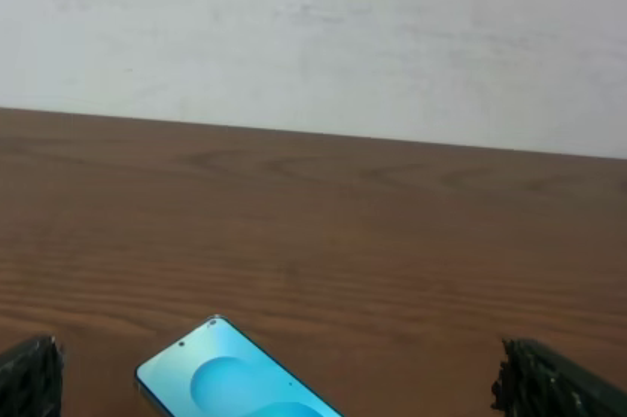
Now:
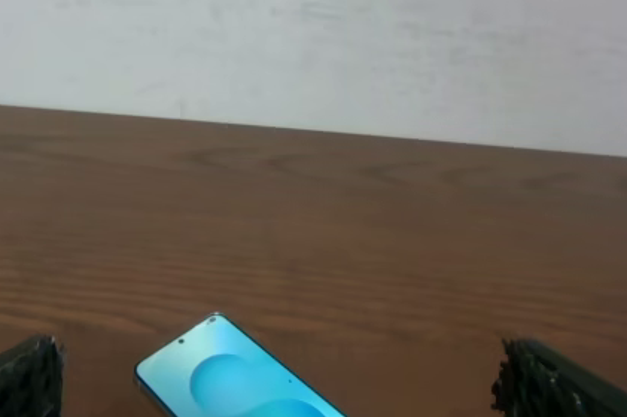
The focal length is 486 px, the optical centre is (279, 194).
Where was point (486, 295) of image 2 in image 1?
[486, 297]
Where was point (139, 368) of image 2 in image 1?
[139, 371]
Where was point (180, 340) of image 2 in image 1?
[181, 343]
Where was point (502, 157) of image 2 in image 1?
[502, 159]
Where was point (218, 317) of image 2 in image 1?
[218, 320]
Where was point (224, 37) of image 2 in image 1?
[224, 40]
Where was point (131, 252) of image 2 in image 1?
[131, 254]
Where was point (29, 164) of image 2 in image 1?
[28, 166]
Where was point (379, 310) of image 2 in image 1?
[379, 312]
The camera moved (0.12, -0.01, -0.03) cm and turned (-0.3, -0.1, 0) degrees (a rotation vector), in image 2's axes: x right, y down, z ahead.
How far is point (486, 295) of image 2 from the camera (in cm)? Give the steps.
Match in image 1: (486, 297)
Lens distortion: small
Without the rotation = (486, 297) rotated by (0.3, 0.1, 0) degrees = (487, 294)
Shift in x = 487 - 486 = 1 px, too small to triangulate
Depth by eye ≈ 38.6 cm
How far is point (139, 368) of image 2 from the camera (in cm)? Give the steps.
Match in image 1: (139, 371)
Lens distortion: small
Without the rotation = (139, 371) rotated by (0.3, 0.1, 0) degrees = (140, 368)
Shift in x = 140 - 139 = 1 px, too small to triangulate
Depth by eye ≈ 27.9 cm
